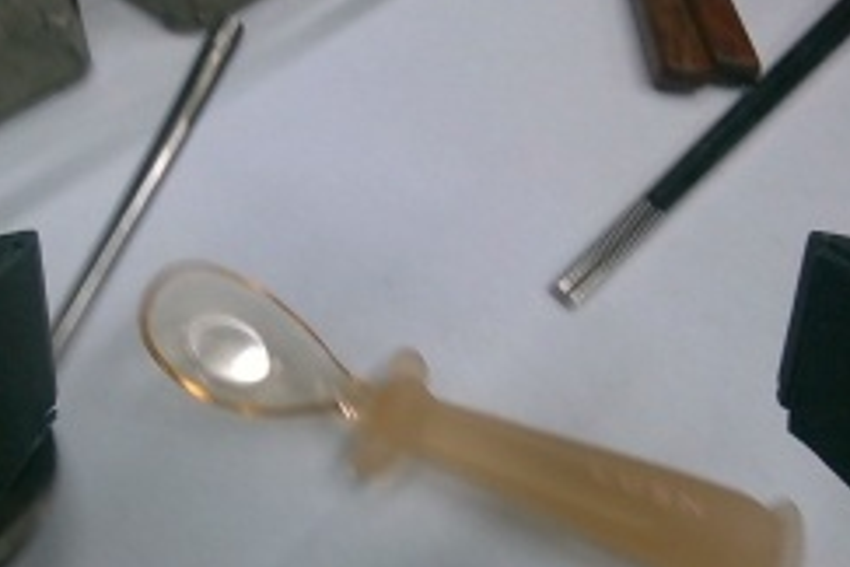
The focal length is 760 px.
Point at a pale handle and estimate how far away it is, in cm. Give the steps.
Position in the image: (659, 512)
Edges: (358, 404), (797, 558)
Span in pixels = √((797 − 358)² + (558 − 404)²) = 465 px
True span ≈ 8.4 cm
Distance = focal length × true span ÷ span in pixels = 760 × 8.4 ÷ 465 = 13.7 cm
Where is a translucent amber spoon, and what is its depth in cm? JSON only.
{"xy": [229, 341], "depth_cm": 16.8}
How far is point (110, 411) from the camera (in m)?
0.157
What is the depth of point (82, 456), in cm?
15.0
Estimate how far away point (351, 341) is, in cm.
17.2
